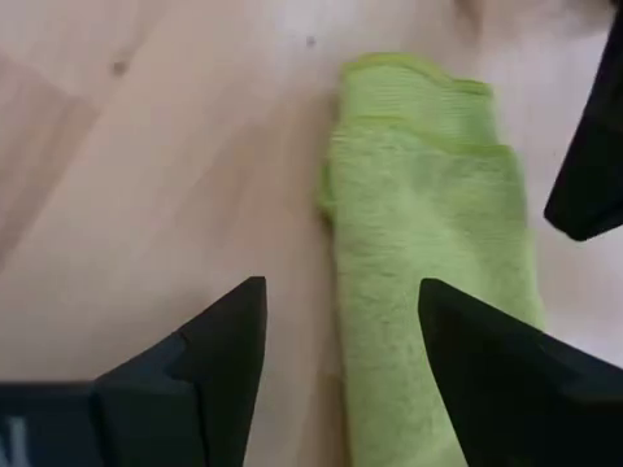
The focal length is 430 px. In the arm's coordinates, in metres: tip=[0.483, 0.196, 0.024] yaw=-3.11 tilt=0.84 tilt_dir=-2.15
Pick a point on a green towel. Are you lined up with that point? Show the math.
Green towel: at (421, 196)
Where the gripper would land if lowered straight down: (277, 316)
Offset right in the picture ≈ 0.047 m
Offset up in the picture ≈ 0.046 m
Picture right, in the arm's axes = (cos(yaw), sin(yaw)) = (cos(-3.11), sin(-3.11)) = (-1.000, -0.032)
Picture up, in the arm's axes = (-sin(yaw), cos(yaw)) = (0.032, -1.000)
Move = offset right × picture right + offset up × picture up = 0.047 × (-1.000, -0.032) + 0.046 × (0.032, -1.000) = (-0.046, -0.048) m
Goal = tip + move = (0.483, 0.196) + (-0.046, -0.048) = (0.437, 0.148) m
Distance to move = √((-0.046)² + (-0.048)²) = 0.066 m
Lined up (within 0.02 m)? 0.066 ≥ 0.02, so no
